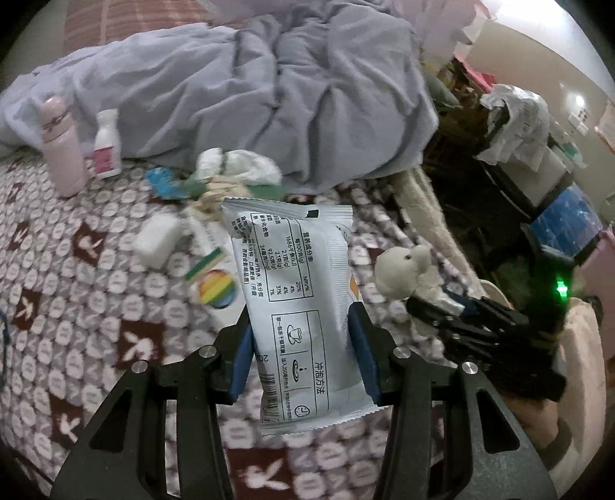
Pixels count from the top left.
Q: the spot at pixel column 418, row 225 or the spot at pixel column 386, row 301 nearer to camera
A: It's the spot at pixel column 386, row 301.
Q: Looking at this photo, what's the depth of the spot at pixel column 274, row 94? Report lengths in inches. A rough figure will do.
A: Looks like 10 inches.
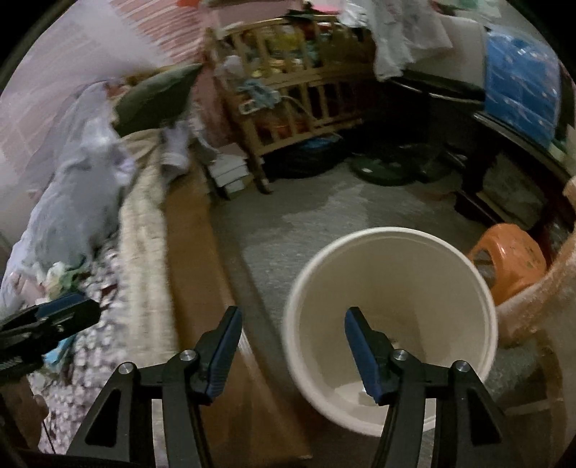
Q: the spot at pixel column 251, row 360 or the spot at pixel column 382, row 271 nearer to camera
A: It's the spot at pixel column 251, row 360.
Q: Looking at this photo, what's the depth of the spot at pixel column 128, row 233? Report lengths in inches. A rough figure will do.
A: Looks like 9 inches.
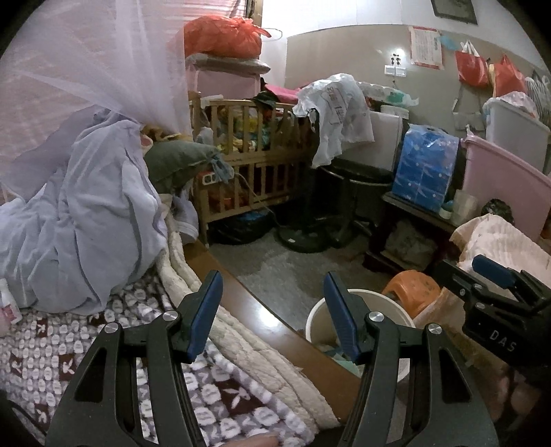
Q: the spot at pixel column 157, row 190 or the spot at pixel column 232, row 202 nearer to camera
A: It's the spot at pixel column 157, row 190.
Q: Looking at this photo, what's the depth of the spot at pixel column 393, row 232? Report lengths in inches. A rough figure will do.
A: Looks like 38 inches.
